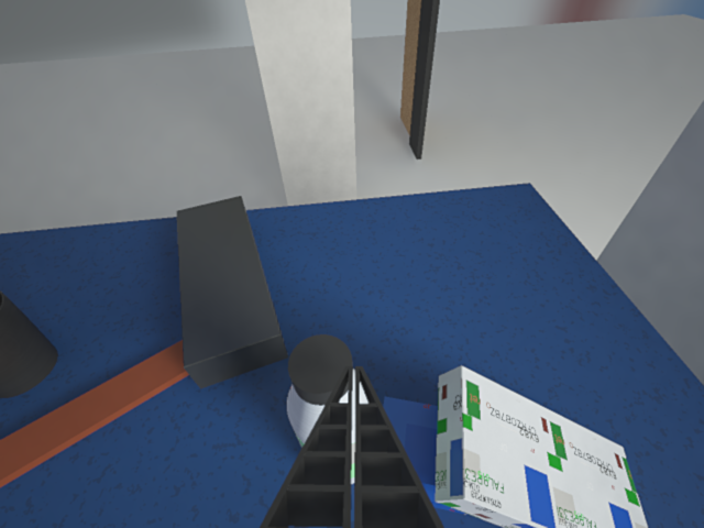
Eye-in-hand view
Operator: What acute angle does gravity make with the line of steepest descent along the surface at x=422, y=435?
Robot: around 90 deg
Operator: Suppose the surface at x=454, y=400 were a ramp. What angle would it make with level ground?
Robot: around 58 deg
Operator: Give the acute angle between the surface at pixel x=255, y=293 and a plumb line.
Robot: around 90 deg
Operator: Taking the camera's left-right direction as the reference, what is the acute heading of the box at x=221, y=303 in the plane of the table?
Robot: around 69 deg
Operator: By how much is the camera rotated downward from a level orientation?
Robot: around 46 deg
